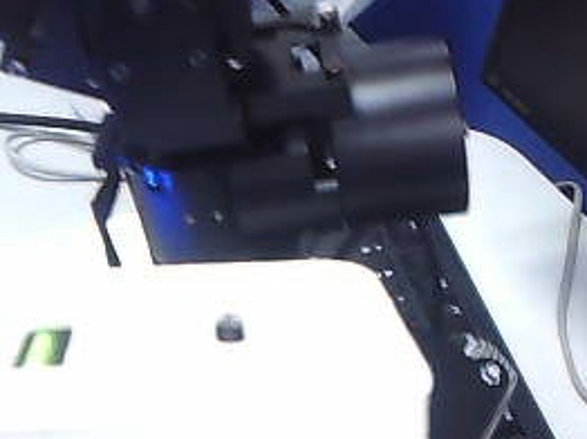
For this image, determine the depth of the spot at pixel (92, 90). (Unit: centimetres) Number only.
31.0

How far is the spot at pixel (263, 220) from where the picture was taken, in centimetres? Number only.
33.7

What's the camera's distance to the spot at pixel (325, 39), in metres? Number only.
0.337

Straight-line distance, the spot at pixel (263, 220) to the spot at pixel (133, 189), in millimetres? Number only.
51

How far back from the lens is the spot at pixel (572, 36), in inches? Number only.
18.9

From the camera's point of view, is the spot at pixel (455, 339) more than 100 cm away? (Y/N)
N

